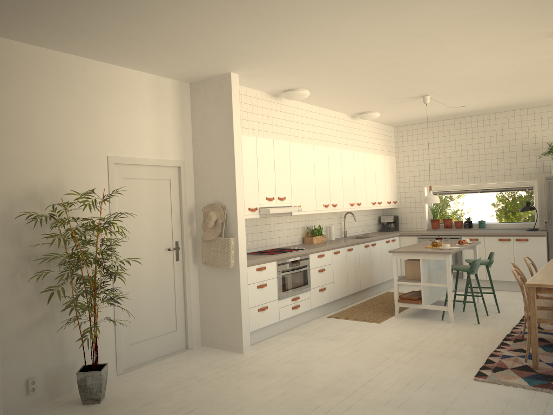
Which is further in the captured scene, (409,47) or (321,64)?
(321,64)

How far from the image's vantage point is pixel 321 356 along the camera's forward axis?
15.4ft

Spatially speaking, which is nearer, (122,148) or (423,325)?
(122,148)

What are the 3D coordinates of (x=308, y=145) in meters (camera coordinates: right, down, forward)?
(0.44, -0.81, 6.60)

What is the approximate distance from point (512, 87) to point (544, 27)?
2.31 m

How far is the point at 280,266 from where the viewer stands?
18.2ft

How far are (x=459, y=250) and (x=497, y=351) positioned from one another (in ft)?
5.35

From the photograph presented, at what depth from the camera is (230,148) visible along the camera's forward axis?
196 inches

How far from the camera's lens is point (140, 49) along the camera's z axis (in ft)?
13.5

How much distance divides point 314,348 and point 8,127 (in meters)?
3.48

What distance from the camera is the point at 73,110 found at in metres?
4.17

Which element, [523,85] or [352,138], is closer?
[523,85]

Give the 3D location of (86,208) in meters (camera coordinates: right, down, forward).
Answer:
(-1.68, 0.04, 4.23)

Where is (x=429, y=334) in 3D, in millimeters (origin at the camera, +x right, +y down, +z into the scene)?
(1704, 1449, 5331)

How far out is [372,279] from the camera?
24.9 ft

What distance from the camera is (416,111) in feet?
24.9

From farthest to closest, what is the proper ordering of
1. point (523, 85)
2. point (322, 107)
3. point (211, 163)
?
point (322, 107) → point (523, 85) → point (211, 163)

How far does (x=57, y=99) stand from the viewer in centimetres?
406

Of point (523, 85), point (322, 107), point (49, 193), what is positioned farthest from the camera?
point (322, 107)

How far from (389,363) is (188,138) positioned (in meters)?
3.09

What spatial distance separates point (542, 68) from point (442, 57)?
57.3 inches

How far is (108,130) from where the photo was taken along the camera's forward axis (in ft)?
14.6

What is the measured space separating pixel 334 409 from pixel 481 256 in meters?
5.15
